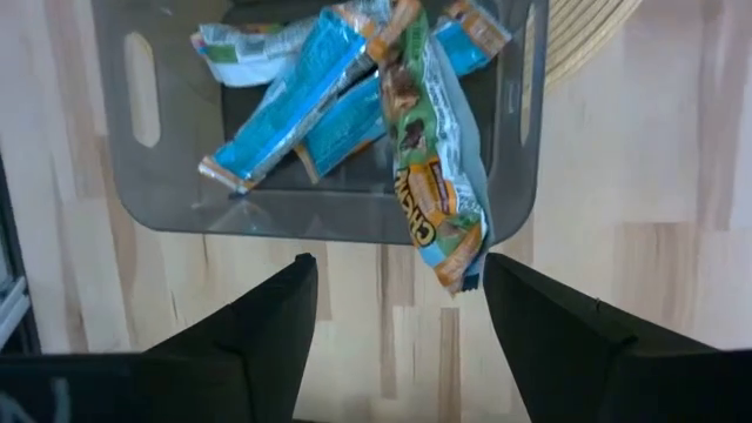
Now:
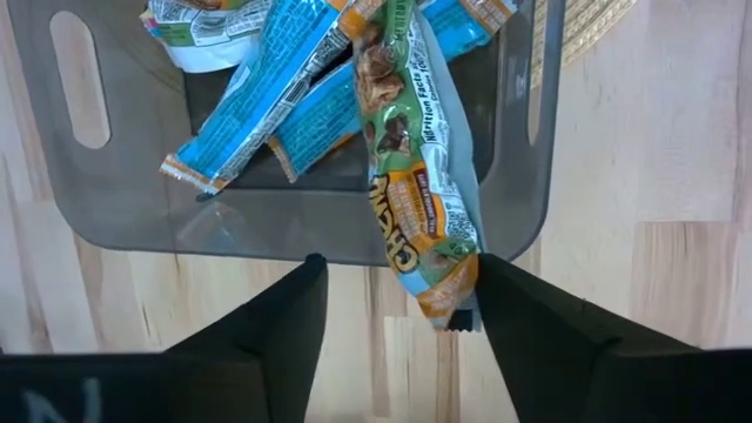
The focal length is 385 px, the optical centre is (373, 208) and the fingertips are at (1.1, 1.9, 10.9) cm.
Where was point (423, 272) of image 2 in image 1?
[440, 243]
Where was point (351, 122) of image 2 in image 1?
[371, 130]
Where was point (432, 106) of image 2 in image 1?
[445, 112]
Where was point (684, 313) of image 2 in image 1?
[658, 302]
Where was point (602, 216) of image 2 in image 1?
[585, 217]
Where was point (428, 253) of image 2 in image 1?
[442, 226]
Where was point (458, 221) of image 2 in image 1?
[468, 202]
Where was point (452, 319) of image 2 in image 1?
[464, 283]
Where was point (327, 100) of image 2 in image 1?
[350, 110]
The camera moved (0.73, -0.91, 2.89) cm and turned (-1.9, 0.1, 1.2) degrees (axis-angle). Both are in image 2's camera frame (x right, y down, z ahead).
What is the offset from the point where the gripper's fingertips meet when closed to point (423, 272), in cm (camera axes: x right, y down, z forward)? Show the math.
Match in image 1: (440, 243)
Lens distortion: small
Corrected for the turn = (440, 243) rotated by (1.9, -0.1, -1.2) degrees = (440, 229)
Shift in y = 229 - 272 = -43 px
Pixels from centre = 229 - 208 = 21 px
Depth = (focal length * move down - pixels from centre * move ahead) / shift = (385 * (-0.91) - 21 * 2.89) / (-43) = (-350.35 - 60.69) / (-43) = -411.04 / (-43) = 9.6 cm
Right of the camera = (x - centre x) * depth / focal length = (423 - 373) * 9.6 / 385 = 1.2 cm
Down from the camera = (y - centre y) * depth / focal length = (272 - 208) * 9.6 / 385 = 1.6 cm
From the fingertips = (right, down, depth) - fingertips = (1.2, 1.6, 9.6) - (1.1, 1.9, 10.9) = (0.1, -0.3, -1.3) cm
Would the fingertips close on that exact spot? yes
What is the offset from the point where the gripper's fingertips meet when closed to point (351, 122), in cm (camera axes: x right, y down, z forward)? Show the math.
Match in image 1: (371, 130)
Lens distortion: small, but the shift is too small to rely on once the turn is undone
Depth by eye ~ 17.8 cm
Right of the camera = (x - centre x) * depth / focal length = (351 - 373) * 17.8 / 385 = -1.0 cm
Down from the camera = (y - centre y) * depth / focal length = (122 - 208) * 17.8 / 385 = -4.0 cm
From the fingertips = (right, down, depth) - fingertips = (-1.0, -4.0, 17.8) - (1.1, 1.9, 10.9) = (-2.1, -5.9, 6.9) cm
Would the fingertips close on that exact spot? no
